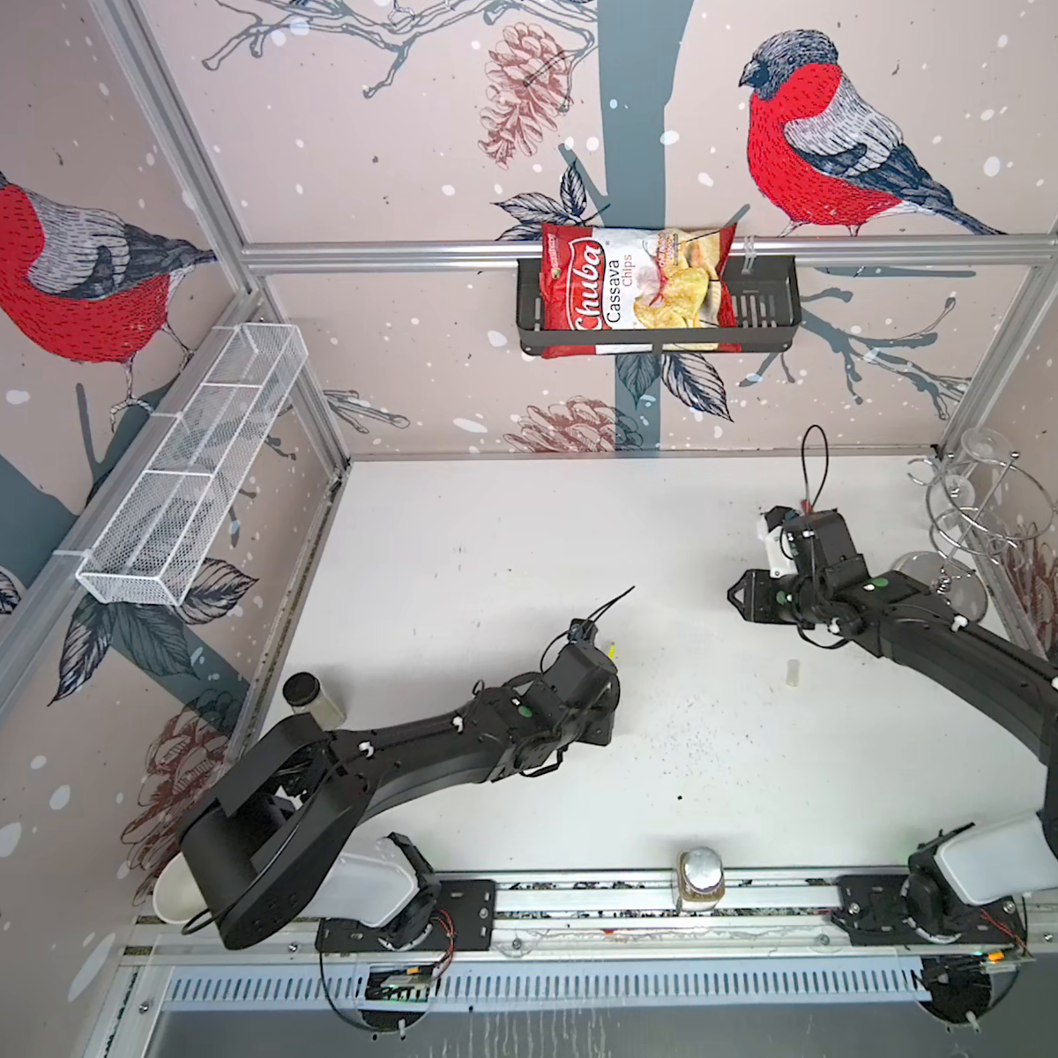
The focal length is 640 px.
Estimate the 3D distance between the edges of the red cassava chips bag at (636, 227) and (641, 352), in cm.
16.5
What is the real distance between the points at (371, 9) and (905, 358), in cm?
93.8
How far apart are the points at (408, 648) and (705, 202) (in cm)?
79.2
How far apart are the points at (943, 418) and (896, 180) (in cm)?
49.6
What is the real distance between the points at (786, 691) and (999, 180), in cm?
77.7
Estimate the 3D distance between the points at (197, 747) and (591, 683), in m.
0.584
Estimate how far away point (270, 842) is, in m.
0.427
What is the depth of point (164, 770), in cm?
80.6
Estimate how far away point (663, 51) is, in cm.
79.4
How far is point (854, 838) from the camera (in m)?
0.812
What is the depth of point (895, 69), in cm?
80.5
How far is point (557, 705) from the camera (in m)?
0.673
